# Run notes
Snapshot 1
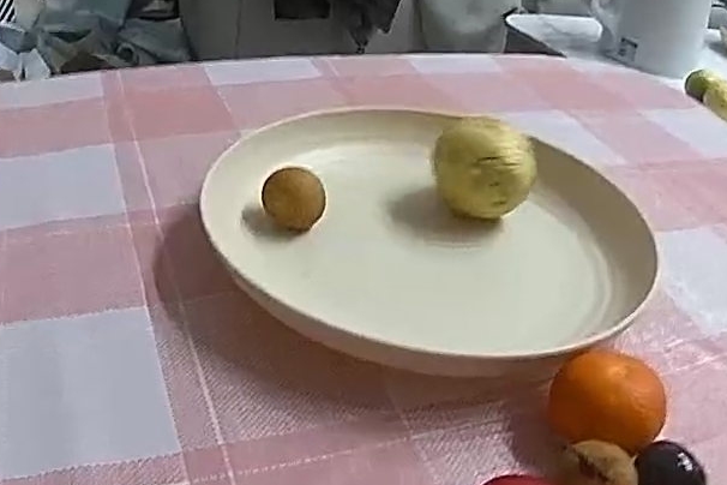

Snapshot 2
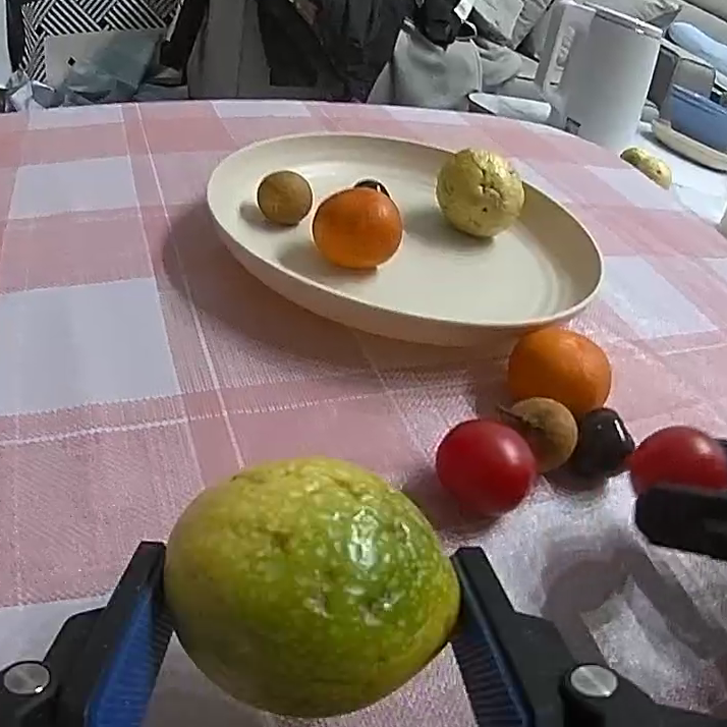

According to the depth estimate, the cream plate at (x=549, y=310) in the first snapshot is 345 millimeters from the camera.
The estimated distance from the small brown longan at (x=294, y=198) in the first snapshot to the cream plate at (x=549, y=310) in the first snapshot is 141 millimeters.
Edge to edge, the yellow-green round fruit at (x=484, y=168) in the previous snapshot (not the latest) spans 58 millimeters.
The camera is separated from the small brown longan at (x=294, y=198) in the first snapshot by 379 millimeters.
